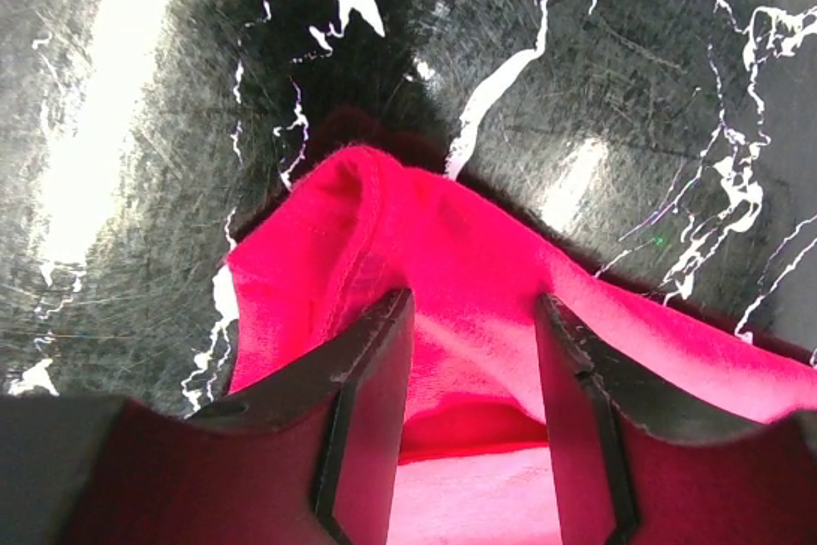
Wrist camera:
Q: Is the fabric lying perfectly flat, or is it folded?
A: Folded over itself
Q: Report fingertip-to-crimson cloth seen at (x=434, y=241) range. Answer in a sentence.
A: The distance separating the crimson cloth seen at (x=434, y=241) from the fingertips is 2.0 centimetres.
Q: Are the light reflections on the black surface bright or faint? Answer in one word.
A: Bright
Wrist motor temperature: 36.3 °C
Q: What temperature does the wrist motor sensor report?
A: The wrist motor sensor reports 36.3 °C.
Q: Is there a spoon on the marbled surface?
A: No, there is no spoon in view.
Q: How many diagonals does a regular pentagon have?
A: Five diagonals
